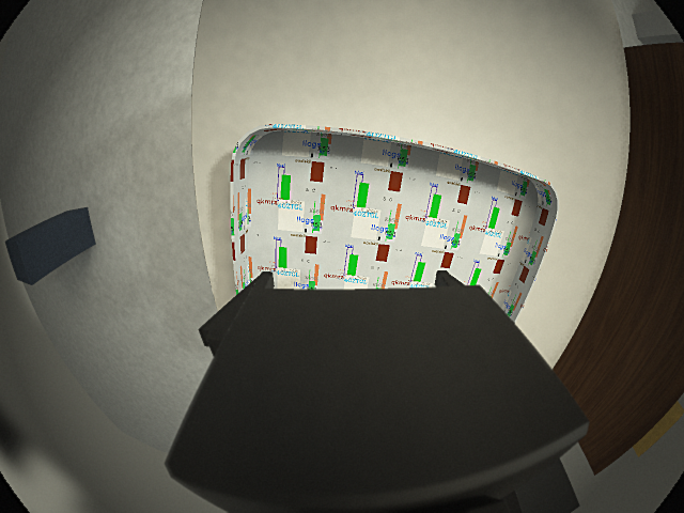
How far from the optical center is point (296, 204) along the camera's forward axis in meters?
0.197

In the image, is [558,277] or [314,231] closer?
[314,231]

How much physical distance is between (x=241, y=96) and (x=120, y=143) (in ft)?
4.771

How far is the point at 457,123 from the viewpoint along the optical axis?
169 mm

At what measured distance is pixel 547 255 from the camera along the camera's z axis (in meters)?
0.216

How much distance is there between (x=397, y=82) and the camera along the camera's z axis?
15.8 centimetres

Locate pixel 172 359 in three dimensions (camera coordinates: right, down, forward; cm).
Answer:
(-132.9, 80.9, 154.4)

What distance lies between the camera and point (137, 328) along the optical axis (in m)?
1.434

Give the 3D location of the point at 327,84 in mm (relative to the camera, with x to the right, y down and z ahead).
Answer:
(-11, -130, 160)

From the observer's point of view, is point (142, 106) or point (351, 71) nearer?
point (351, 71)

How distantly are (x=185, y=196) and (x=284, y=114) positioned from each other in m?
1.154

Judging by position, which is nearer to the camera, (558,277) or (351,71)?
(351,71)

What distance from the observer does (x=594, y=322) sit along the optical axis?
33.8 cm

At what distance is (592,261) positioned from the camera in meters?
0.219

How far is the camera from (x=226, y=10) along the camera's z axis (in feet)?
0.409

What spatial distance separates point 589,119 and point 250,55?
1.136 feet

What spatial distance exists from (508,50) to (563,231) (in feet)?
0.649
